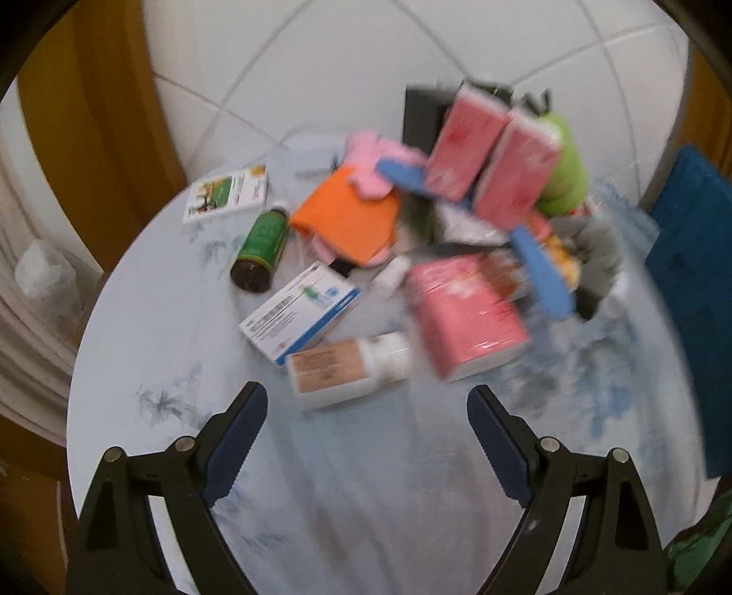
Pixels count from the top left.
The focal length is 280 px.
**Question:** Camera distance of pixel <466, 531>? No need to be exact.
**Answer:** ~18 cm.

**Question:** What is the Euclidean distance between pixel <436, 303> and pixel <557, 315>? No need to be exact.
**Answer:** ~13 cm.

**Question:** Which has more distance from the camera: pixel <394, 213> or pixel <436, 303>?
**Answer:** Pixel <394, 213>.

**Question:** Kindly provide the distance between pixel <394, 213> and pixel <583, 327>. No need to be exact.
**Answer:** ~30 cm.

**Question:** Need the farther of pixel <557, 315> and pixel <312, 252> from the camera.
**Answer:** Pixel <312, 252>.

